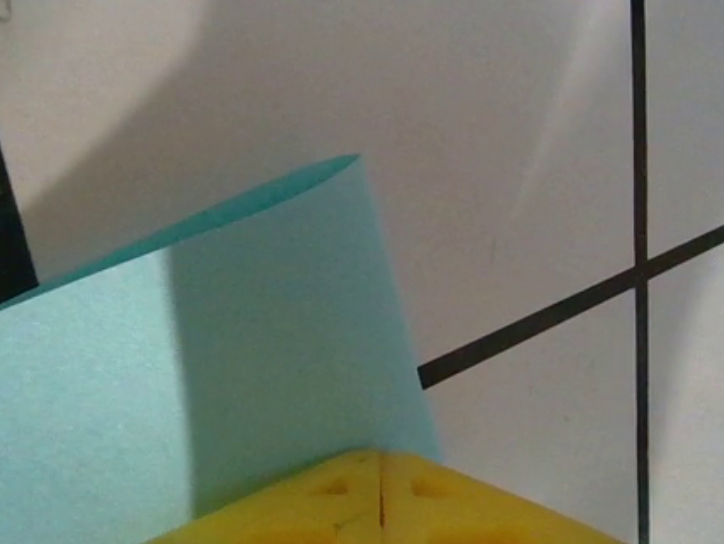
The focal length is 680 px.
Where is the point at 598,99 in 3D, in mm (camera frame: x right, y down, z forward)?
(39, -28, 108)

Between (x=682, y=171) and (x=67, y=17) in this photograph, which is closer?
(x=67, y=17)

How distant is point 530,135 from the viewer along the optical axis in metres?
0.101

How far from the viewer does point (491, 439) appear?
110mm

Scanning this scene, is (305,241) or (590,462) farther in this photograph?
(590,462)

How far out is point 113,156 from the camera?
68mm

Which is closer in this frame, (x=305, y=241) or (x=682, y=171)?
(x=305, y=241)

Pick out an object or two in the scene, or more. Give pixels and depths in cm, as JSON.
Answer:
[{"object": "paper", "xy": [77, 391], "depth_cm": 6.8}]

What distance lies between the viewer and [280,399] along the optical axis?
3.21 inches

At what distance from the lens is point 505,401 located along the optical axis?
0.359 feet

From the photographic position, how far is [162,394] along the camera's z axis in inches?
2.87

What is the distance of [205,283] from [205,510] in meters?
0.027

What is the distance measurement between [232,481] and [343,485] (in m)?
0.013

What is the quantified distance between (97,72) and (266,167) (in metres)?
0.021

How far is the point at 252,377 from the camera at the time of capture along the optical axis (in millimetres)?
79

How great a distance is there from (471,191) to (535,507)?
4.3 centimetres

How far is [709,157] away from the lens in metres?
0.130

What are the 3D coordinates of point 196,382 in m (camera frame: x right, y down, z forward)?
(-0.018, 0.012, 0.075)
